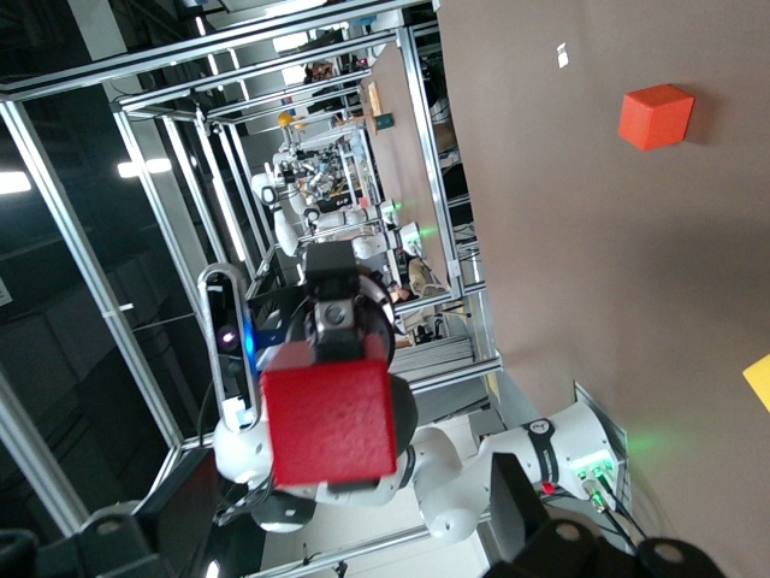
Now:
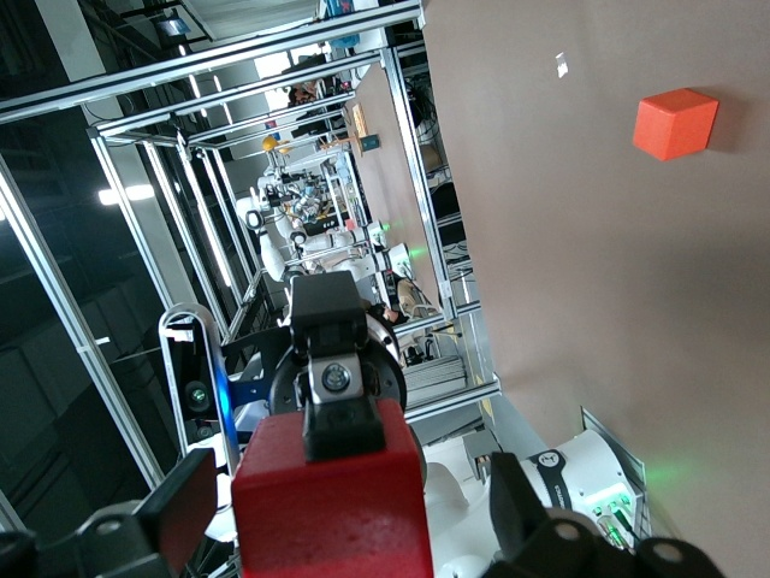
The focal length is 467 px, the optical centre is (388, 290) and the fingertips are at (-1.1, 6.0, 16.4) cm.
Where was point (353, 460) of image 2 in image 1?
[346, 365]
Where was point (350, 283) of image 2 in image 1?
[349, 248]
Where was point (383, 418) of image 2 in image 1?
[365, 340]
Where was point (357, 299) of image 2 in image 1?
[354, 261]
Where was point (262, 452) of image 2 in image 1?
[282, 359]
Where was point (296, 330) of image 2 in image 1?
[308, 281]
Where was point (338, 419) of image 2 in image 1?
[335, 339]
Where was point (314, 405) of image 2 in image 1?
[318, 332]
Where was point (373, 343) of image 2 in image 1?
[367, 299]
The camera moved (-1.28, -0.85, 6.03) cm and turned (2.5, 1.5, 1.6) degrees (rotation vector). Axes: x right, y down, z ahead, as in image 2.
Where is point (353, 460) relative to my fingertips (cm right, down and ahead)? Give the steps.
In image 1: (346, 365)
Lens distortion: small
Corrected for the turn = (346, 365) rotated by (-2.5, -1.5, -1.6) degrees = (336, 388)
Shift in y = 388 − 460 = -72 px
Pixels from centre = 388 − 290 = 98 px
Depth = (focal length × move down − pixels from centre × move ahead) ÷ shift = (467 × (-0.85) − 98 × 6.03) ÷ (-72) = (-396.95 − 590.94) ÷ (-72) = -987.89 ÷ (-72) = 13.7 cm
Right of the camera = (x − centre x) × depth ÷ focal length = (353 − 388) × 13.7 ÷ 467 = -1.0 cm
Down from the camera = (y − centre y) × depth ÷ focal length = (460 − 290) × 13.7 ÷ 467 = 5.0 cm
From the fingertips = (right, down, depth) − fingertips = (-1.0, 5.0, 13.7) − (-1.1, 6.0, 16.4) = (0.1, -1.0, -2.7) cm
Would the fingertips close on that exact spot? maybe
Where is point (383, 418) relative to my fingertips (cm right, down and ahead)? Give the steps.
In image 1: (365, 340)
Lens distortion: small
Corrected for the turn = (365, 340) rotated by (-2.5, -1.5, -1.6) degrees = (354, 362)
Shift in y = 362 − 418 = -56 px
Pixels from centre = 362 − 290 = 72 px
Depth = (focal length × move down − pixels from centre × move ahead) ÷ shift = (467 × (-0.85) − 72 × 6.03) ÷ (-56) = (-396.95 − 434.16) ÷ (-56) = -831.11 ÷ (-56) = 14.8 cm
Right of the camera = (x − centre x) × depth ÷ focal length = (383 − 388) × 14.8 ÷ 467 = -0.2 cm
Down from the camera = (y − centre y) × depth ÷ focal length = (418 − 290) × 14.8 ÷ 467 = 4.1 cm
From the fingertips = (right, down, depth) − fingertips = (-0.2, 4.1, 14.8) − (-1.1, 6.0, 16.4) = (0.9, -1.9, -1.6) cm
Would the fingertips close on that exact spot? no
